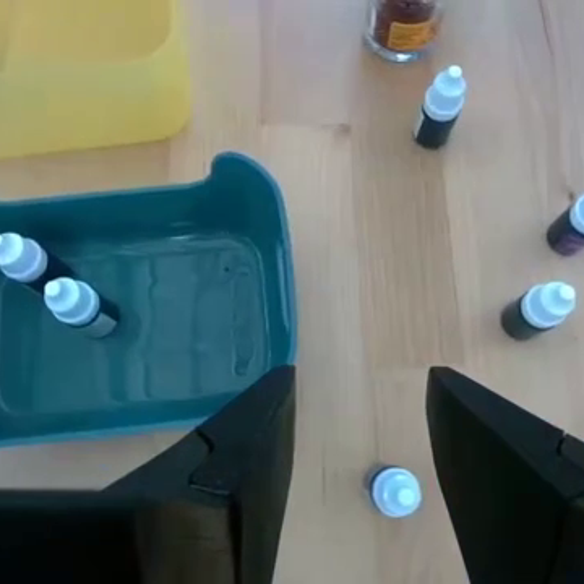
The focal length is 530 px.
Question: Which way across the photo must the small spice jar be dragged so that it reaches the teal tray located at (179, 250)? Answer right or left.
Answer: left

Question: To reach the small spice jar, does the gripper need to move down or up in the image?
Answer: up

Question: Taking the teal tray located at (179, 250) as the starting point, is the small spice jar up or down in the frame?
Answer: up

